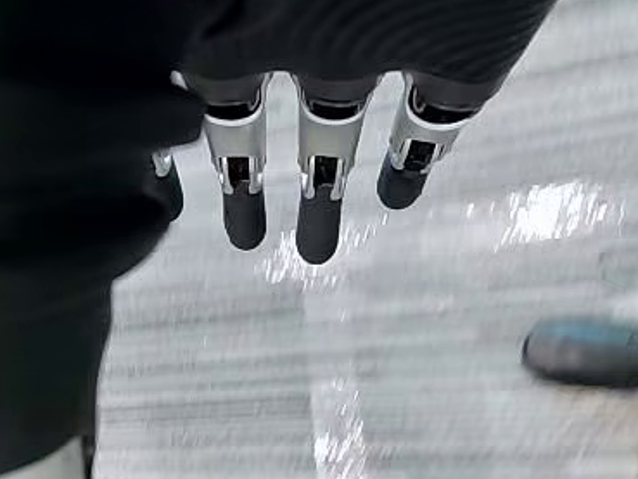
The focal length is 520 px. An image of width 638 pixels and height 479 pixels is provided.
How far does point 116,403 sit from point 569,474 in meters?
0.515

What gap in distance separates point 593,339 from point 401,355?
176 millimetres

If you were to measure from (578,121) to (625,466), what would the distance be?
1.085 ft

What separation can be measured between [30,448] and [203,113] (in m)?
0.040

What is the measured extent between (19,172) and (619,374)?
543mm

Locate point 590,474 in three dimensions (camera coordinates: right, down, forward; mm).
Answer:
(255, 222, 502)

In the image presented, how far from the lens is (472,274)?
21.55 inches

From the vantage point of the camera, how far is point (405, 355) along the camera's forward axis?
55.3 cm

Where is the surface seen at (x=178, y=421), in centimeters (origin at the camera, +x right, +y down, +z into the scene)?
(-17.0, 22.0, 61.2)

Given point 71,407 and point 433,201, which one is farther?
point 433,201

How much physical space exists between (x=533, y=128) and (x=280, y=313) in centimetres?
32.8

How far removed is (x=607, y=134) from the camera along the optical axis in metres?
0.538

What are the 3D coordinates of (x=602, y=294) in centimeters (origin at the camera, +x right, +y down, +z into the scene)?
(26.7, 5.3, 51.6)

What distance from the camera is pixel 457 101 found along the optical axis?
0.109 metres

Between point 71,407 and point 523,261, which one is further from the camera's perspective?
point 523,261

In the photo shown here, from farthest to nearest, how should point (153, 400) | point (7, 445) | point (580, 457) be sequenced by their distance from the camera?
point (153, 400) → point (580, 457) → point (7, 445)

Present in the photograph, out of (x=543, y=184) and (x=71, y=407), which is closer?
(x=71, y=407)

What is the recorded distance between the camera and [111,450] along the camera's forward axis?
0.633m

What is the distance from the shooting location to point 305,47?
73 millimetres

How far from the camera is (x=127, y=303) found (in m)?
0.658

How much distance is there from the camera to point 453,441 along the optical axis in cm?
53.2

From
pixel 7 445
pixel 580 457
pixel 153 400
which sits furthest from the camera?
pixel 153 400

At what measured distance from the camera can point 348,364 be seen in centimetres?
56.7
